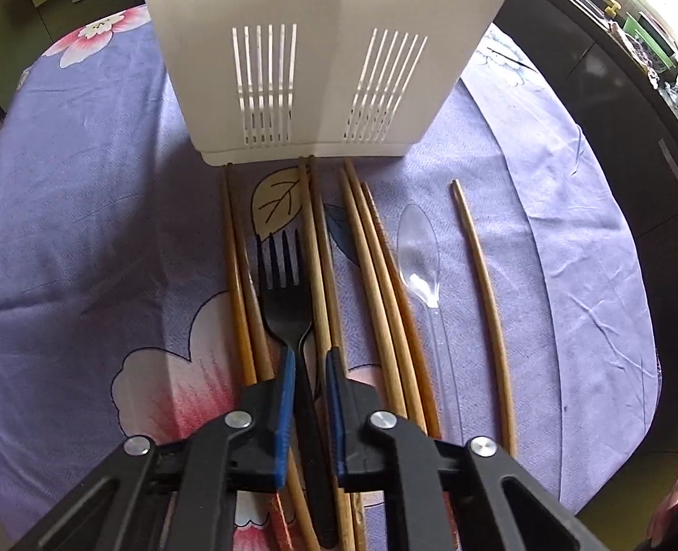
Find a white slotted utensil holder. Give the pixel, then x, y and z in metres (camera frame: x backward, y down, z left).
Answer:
(312, 38), at (-0.099, -0.089, 0.008)

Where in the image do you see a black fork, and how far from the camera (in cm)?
[286,286], 16.0 cm

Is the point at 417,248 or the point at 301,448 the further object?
the point at 417,248

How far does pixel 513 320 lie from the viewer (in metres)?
0.179

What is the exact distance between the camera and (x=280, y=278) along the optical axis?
0.527ft

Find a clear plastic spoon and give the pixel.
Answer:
(420, 260)

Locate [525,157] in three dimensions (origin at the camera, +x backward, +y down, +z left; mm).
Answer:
(-222, -95, -155)

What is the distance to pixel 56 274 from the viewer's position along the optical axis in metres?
0.137

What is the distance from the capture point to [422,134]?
173mm

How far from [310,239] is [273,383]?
0.086m

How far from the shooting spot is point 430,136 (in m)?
0.207

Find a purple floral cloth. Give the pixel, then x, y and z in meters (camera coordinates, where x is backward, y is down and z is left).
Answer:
[90,228], at (-0.149, -0.029, 0.145)

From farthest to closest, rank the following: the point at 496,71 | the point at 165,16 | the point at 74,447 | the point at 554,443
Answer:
the point at 496,71
the point at 554,443
the point at 74,447
the point at 165,16

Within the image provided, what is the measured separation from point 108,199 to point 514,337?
0.261 metres

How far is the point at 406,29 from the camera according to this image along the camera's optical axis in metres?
0.097

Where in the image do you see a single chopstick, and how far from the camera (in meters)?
(491, 305), 0.175 meters

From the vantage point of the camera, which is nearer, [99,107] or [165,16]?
[165,16]

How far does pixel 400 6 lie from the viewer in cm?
8.6

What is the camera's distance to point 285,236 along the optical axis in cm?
16.7

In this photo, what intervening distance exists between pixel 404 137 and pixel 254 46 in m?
0.103

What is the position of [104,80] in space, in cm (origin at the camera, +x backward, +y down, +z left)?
(-18.3, -16.8, 19.2)

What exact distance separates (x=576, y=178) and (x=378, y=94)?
0.227 m
